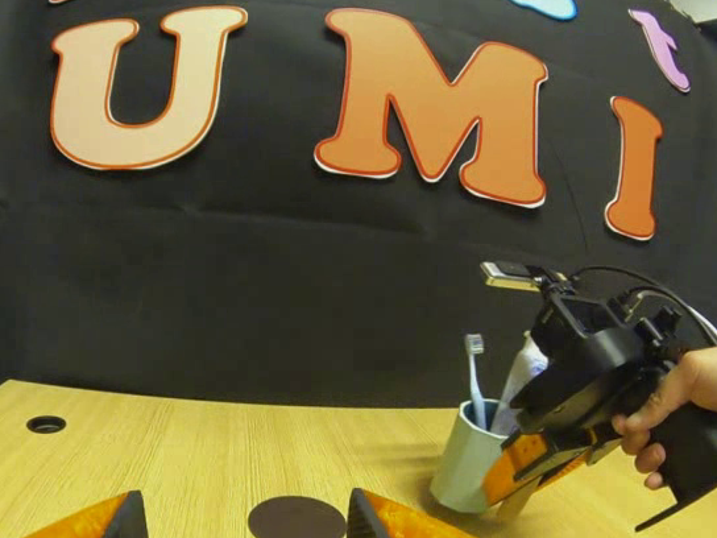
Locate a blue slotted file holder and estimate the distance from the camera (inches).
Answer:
I can't find the blue slotted file holder in this picture.
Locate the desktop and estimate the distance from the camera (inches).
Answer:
<195, 463>, 16.6 inches
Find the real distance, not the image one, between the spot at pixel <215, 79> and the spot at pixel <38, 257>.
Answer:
16.1 inches.
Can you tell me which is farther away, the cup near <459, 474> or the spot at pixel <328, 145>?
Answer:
The spot at pixel <328, 145>.
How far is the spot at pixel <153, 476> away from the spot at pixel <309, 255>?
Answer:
15.9 inches.
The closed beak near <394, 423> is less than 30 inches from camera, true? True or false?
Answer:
I don't see a closed beak.
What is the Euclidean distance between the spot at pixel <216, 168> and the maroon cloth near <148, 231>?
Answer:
I don't see a maroon cloth.
